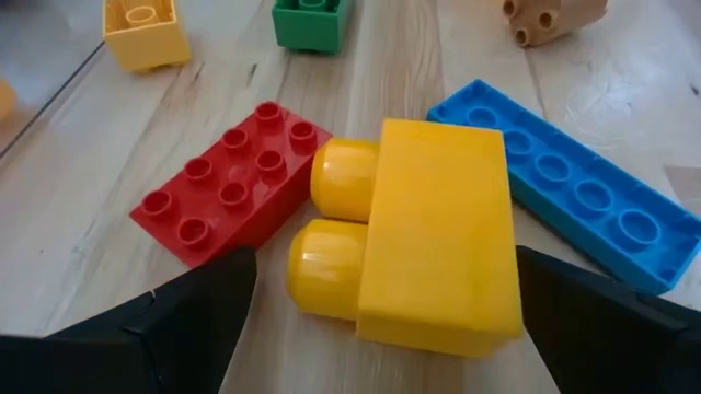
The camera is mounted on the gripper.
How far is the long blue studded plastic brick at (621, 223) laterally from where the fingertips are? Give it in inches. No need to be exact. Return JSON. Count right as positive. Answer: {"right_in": 3}
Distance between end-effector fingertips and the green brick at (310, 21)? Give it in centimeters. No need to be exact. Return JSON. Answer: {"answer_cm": 12}
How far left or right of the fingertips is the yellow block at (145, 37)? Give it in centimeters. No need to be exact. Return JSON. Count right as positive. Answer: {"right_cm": -10}
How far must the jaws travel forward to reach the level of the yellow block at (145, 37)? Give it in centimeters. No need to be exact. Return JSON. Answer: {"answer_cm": 8}
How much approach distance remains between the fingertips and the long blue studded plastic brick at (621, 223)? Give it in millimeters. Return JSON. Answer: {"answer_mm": 9}
